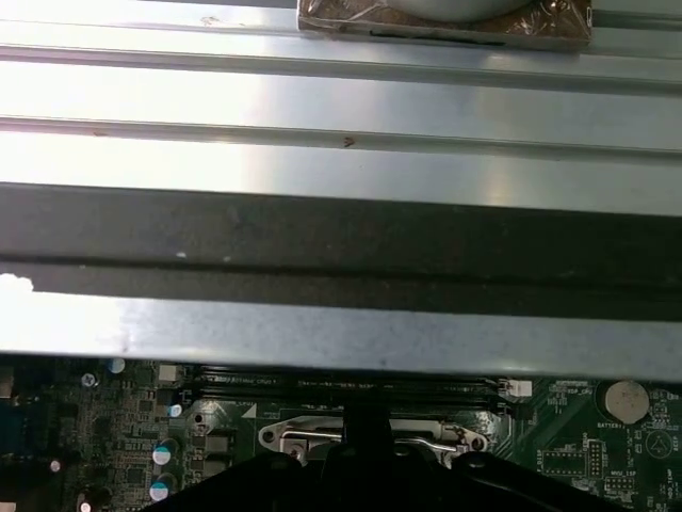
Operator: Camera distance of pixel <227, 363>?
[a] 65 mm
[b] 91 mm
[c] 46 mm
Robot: [c]
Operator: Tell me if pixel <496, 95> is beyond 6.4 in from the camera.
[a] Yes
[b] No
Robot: [a]
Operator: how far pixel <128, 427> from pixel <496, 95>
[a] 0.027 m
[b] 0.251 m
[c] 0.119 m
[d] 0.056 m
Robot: [b]
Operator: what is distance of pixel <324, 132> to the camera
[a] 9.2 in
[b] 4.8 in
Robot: [a]
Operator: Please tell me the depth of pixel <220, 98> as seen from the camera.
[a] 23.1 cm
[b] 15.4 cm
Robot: [a]
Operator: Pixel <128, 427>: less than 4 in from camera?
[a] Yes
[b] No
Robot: [b]
